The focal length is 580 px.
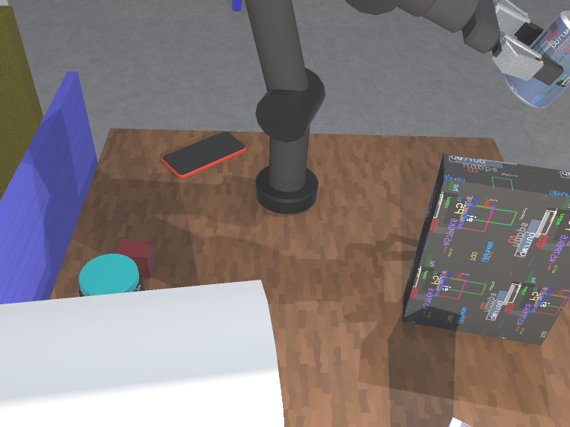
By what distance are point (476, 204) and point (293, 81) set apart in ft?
1.150

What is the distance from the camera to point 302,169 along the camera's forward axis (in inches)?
40.24

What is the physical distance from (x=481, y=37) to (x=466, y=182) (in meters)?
0.176

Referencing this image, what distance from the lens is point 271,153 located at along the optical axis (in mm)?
1009

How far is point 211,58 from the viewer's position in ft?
9.277

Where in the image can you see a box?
(498, 249)

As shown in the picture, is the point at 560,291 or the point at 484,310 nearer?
the point at 560,291

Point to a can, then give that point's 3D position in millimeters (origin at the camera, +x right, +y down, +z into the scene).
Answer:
[559, 50], at (344, -204, 727)

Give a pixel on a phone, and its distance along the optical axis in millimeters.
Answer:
(203, 154), 1158 millimeters

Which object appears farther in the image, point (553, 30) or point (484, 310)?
point (484, 310)

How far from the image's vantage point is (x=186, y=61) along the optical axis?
9.172 feet

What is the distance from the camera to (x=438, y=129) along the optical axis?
245.8cm

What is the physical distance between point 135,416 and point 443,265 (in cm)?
65.5

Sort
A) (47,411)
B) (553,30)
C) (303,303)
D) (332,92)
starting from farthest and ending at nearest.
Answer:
(332,92) > (303,303) > (553,30) > (47,411)

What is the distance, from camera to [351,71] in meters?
2.794

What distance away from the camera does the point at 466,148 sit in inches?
48.20

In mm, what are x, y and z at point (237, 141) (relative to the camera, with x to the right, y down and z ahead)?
(-97, -148, 1194)

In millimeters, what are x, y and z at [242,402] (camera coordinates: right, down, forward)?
(-14, 64, 195)

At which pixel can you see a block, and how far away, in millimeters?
[139,255], 897 millimeters

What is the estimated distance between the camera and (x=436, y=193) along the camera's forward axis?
73.8 cm

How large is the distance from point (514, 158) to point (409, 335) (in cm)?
168.6
